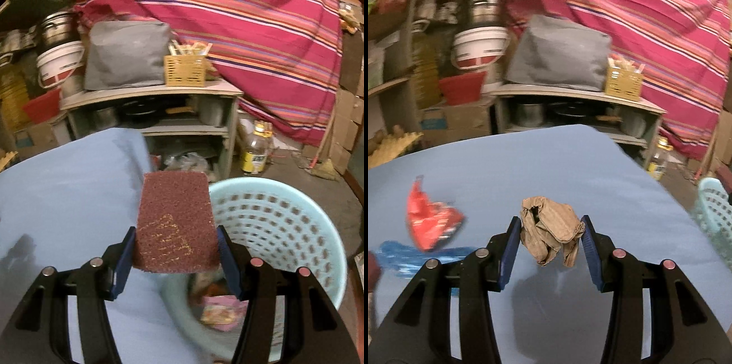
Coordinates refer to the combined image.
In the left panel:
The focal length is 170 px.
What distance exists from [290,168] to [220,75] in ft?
2.693

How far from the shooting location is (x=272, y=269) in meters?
0.067

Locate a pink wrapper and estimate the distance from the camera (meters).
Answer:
(219, 308), 0.228 meters

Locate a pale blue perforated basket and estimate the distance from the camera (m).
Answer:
(281, 224), 0.262 m

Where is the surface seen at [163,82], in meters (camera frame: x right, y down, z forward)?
(-0.072, -0.412, 0.624)

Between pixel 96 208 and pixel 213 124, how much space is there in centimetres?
63.3

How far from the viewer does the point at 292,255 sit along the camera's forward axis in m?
0.245

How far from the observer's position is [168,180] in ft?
0.469

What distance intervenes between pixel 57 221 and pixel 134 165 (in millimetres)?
180

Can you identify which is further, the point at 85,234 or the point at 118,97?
the point at 118,97

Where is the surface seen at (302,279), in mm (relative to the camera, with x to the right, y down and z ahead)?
(57, 45, 56)

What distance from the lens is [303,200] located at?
21.9 cm

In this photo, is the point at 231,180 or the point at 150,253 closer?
the point at 150,253

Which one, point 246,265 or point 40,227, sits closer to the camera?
point 246,265

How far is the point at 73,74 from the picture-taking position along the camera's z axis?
0.658m

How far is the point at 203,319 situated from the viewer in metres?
0.219

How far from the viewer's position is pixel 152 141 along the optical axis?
944 mm

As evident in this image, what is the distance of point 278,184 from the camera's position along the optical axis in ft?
0.789

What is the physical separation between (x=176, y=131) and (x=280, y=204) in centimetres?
57.3
